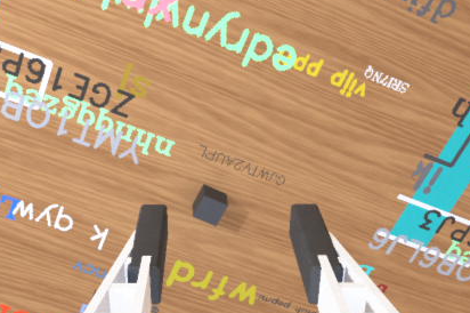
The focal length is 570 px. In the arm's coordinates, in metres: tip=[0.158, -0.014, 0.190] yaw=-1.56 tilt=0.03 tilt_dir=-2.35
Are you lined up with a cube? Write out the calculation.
Cube: at (210, 205)
Going straight down, the gripper lands at: (203, 32)
Gap right in the image ≈ 0.005 m
Gap up in the image ≈ -0.129 m
Image right, in the arm's axes = (cos(yaw), sin(yaw)) = (cos(-1.56), sin(-1.56)) = (0.011, -1.000)
Image up, in the arm's axes = (-sin(yaw), cos(yaw)) = (1.000, 0.011)
Move = gap right × image right + gap up × image up = 0.005 × (0.011, -1.000) + (-0.129) × (1.000, 0.011) = (-0.129, -0.006) m
Goal = tip + move = (0.158, -0.014) + (-0.129, -0.006) = (0.029, -0.020) m
Distance to move = √((-0.129)² + (-0.006)²) = 0.129 m
Lined up (within 0.02 m)? 0.129 ≥ 0.02, so no
